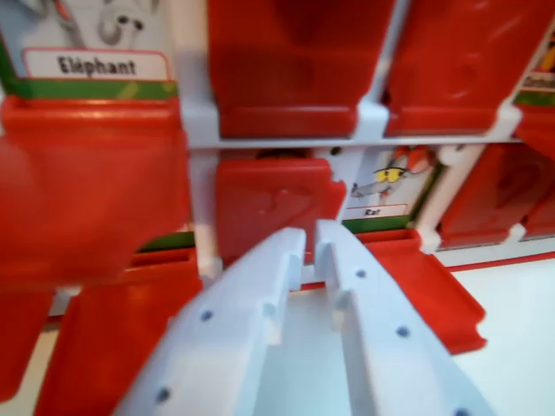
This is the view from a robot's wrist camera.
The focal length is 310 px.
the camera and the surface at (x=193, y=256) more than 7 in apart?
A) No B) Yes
A) No
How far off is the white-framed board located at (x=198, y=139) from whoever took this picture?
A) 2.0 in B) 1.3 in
A) 2.0 in
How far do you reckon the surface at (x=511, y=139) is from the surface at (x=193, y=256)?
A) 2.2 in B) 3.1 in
B) 3.1 in
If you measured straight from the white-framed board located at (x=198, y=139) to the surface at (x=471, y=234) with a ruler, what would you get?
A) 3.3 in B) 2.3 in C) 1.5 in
A) 3.3 in
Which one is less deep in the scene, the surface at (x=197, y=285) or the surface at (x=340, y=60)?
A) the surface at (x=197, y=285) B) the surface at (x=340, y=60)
B) the surface at (x=340, y=60)
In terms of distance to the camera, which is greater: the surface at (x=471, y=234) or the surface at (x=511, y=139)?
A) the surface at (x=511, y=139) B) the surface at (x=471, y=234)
B) the surface at (x=471, y=234)
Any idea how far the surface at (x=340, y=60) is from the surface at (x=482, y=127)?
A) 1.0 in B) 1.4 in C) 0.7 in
B) 1.4 in
